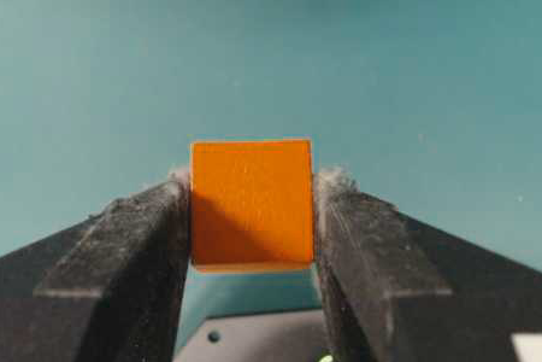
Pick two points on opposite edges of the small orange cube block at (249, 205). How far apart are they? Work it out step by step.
Actual span ≈ 2.2 cm
Edges: (191, 207), (314, 204)
Span in pixels = √((314 − 191)² + (207 − 204)²) = 123 px
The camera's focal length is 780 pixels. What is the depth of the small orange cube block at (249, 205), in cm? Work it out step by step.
Depth = focal length × actual span / span in pixels = 780 × 2.2 / 123 = 14.0 cm
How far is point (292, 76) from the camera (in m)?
0.328
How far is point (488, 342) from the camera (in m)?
0.080
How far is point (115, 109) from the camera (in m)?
0.334
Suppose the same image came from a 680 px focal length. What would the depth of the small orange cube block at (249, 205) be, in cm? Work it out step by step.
Depth = focal length × actual span / span in pixels = 680 × 2.2 / 123 = 12.2 cm
